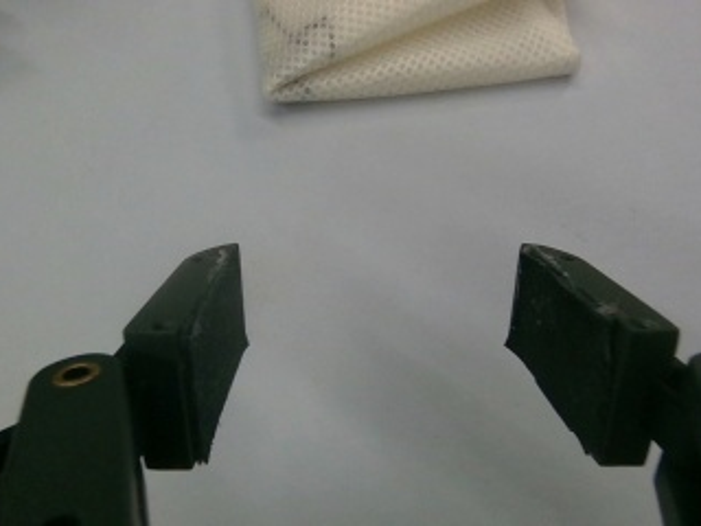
At which pixel can you see the cloth, and how far away, in cm? (421, 42), 21.3 centimetres
